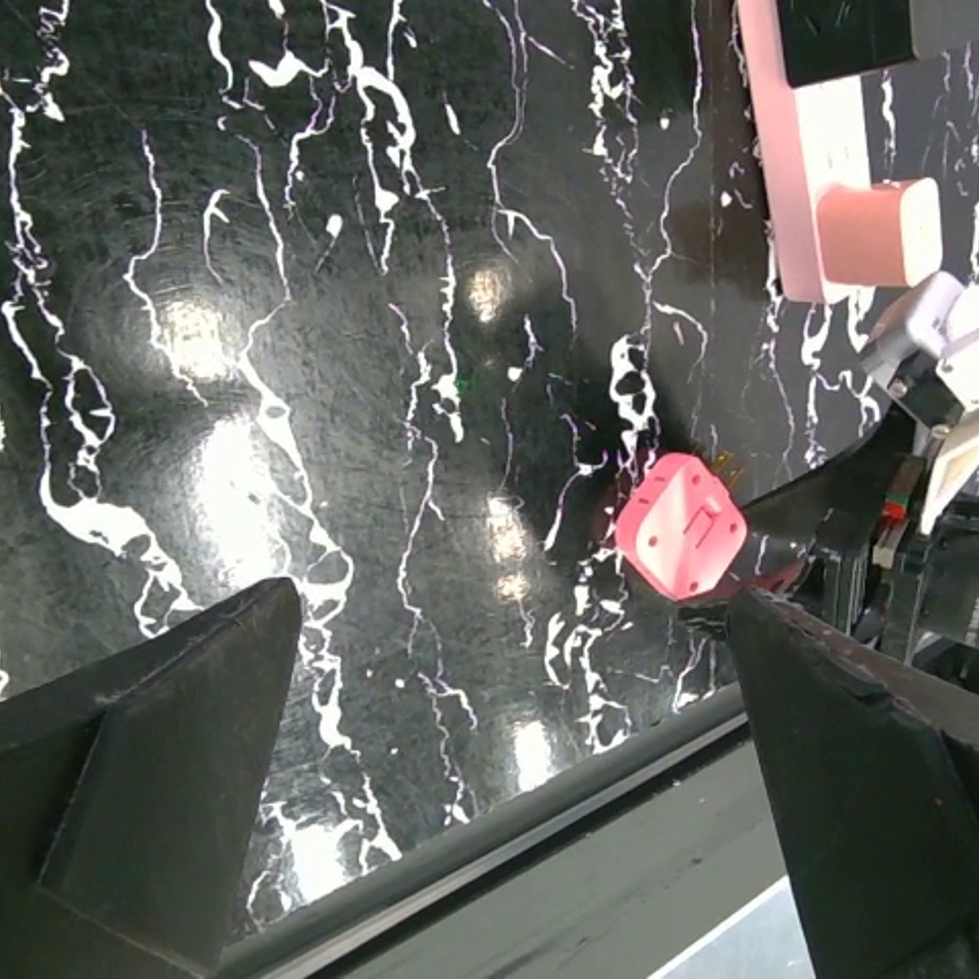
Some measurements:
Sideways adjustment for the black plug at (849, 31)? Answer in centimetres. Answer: 12.2 cm to the right.
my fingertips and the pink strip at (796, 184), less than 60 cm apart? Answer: Yes.
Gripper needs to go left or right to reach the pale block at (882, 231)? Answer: Right.
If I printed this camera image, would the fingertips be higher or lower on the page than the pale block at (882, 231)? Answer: Lower.
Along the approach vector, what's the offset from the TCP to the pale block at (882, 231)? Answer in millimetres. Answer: 224 mm.
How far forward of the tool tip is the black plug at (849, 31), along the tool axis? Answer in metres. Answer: 0.244 m.
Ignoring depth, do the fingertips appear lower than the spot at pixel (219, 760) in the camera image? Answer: No.
